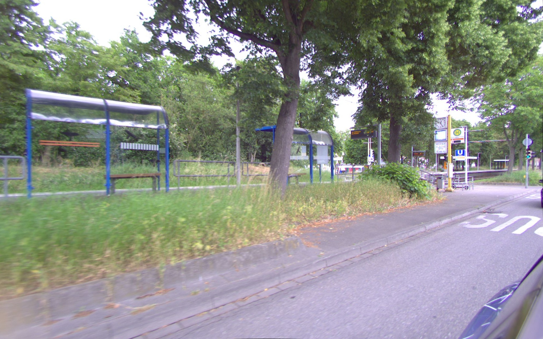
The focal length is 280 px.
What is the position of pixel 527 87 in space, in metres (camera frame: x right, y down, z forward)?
(22.41, -6.51, 24.19)

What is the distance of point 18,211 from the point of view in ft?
14.5

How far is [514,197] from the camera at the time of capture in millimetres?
14196

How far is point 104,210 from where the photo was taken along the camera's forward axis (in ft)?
14.3

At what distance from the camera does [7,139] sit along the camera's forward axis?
15254 millimetres

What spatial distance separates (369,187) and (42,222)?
8749mm

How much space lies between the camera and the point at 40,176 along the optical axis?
14.5 meters

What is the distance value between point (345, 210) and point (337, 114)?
29.2 meters

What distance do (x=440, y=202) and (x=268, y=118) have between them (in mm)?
8241

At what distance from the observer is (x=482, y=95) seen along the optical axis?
2835 cm

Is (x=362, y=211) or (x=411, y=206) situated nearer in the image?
(x=362, y=211)

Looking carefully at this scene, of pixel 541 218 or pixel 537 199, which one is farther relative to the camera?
pixel 537 199

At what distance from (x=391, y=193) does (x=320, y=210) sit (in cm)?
439

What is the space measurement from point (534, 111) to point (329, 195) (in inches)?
1010

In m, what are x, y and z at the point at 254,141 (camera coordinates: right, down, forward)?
(-1.27, -2.15, 25.72)

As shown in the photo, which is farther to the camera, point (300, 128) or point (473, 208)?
point (300, 128)

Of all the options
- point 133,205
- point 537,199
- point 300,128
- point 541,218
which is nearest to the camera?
point 133,205

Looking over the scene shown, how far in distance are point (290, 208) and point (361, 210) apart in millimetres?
2999

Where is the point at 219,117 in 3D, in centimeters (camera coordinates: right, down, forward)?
(-399, -383, 2297)

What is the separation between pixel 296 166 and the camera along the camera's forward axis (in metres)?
28.5

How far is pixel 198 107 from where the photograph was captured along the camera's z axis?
22.2m

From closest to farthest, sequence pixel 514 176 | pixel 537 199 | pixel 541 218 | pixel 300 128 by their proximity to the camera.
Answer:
pixel 541 218 → pixel 300 128 → pixel 537 199 → pixel 514 176

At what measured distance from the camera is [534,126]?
2770 cm
